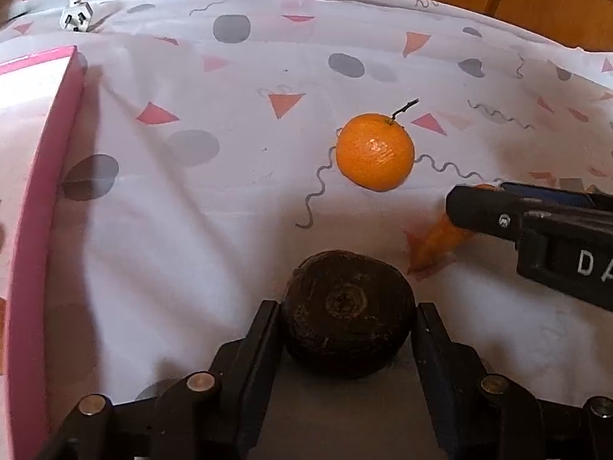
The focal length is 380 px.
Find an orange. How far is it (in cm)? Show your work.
Pixel: (374, 151)
Endpoints: (336, 152), (414, 152)
Span in the image = 414 − 336 = 78 px
True span ≈ 4.0 cm
Depth = focal length × true span ÷ span in the image = 380 × 4.0 ÷ 78 = 19.5 cm
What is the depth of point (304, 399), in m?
0.11
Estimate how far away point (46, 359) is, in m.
0.09
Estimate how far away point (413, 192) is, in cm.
20.3
